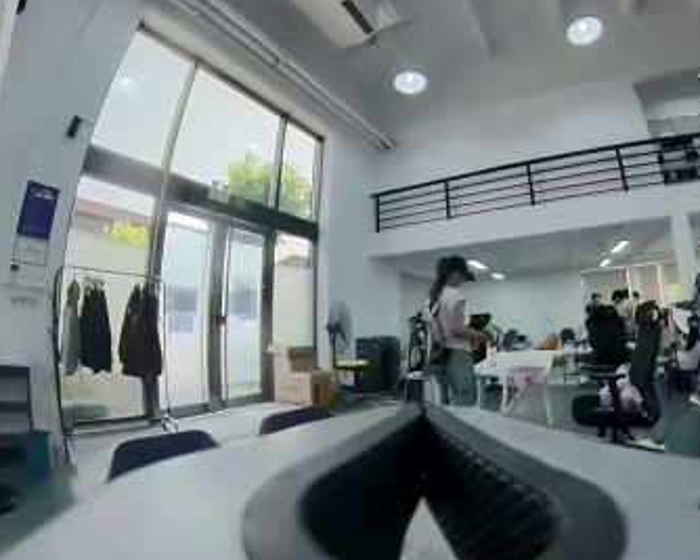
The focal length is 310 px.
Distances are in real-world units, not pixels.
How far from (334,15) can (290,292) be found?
3.920 metres

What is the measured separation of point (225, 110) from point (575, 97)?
549.5 cm

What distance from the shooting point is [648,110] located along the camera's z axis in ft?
13.077

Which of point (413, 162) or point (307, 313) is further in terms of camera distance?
point (413, 162)

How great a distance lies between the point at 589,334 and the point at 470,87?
4.839m

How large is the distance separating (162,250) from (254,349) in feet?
5.493

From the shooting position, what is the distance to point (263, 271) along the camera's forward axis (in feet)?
14.555

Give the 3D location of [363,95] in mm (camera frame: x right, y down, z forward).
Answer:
(142, -3602, 5637)

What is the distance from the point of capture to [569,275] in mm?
6525

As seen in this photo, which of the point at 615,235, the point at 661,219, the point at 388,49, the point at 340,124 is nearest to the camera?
the point at 661,219

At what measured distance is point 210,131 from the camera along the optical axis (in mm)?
3833

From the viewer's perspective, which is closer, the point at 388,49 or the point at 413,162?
the point at 388,49

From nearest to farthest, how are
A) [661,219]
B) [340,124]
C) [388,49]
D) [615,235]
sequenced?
[661,219] → [615,235] → [388,49] → [340,124]

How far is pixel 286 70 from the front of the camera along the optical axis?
4090 millimetres

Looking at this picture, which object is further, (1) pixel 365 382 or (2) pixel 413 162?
(2) pixel 413 162

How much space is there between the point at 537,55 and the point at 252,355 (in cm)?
672.9

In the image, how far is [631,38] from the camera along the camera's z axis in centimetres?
304.1

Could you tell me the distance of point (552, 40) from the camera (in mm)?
3950

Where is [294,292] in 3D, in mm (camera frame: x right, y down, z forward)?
(-836, 192, 4856)

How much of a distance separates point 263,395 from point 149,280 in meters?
2.064

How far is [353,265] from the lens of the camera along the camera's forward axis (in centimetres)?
553.4

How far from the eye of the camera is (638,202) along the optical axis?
321.7cm

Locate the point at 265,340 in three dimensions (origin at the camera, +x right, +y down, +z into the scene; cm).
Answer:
(-115.8, 82.3, 436.7)
